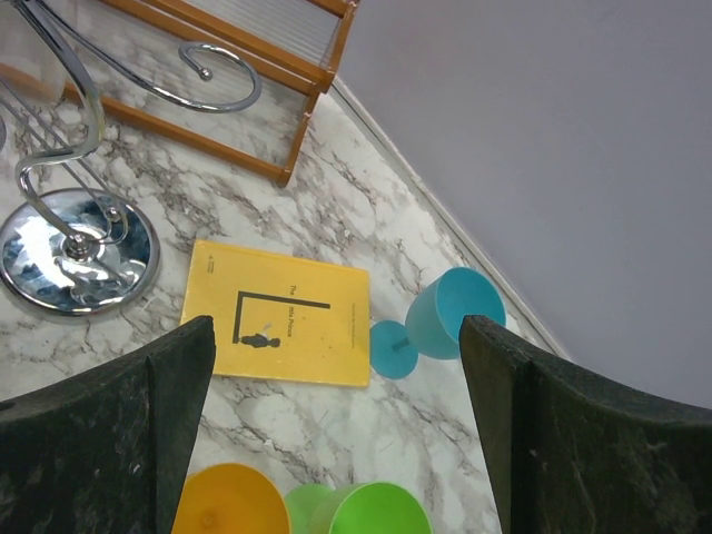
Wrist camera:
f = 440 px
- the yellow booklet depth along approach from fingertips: 19.8 cm
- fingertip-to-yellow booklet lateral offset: Left: 6.7 cm
